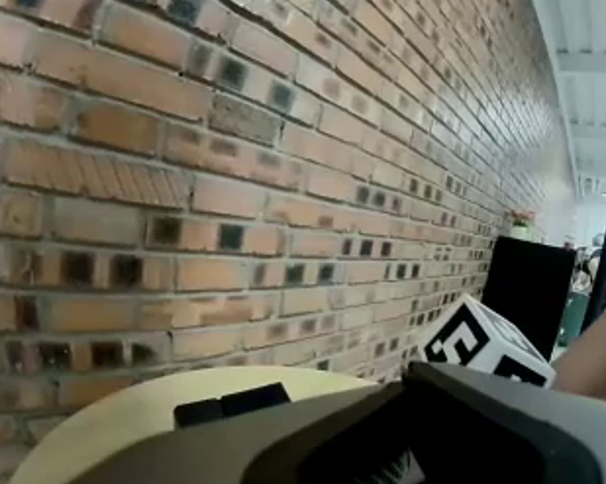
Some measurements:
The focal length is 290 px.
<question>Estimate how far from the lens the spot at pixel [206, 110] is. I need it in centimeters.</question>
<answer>43 centimeters</answer>
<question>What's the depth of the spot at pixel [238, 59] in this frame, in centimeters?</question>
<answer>43 centimeters</answer>
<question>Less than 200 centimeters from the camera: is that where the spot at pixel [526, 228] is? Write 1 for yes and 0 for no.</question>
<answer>1</answer>
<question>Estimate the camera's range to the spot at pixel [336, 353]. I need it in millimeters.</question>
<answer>726 millimeters</answer>
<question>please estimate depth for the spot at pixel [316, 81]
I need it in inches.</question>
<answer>20 inches</answer>
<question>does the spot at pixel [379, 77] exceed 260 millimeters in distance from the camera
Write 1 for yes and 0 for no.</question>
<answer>1</answer>
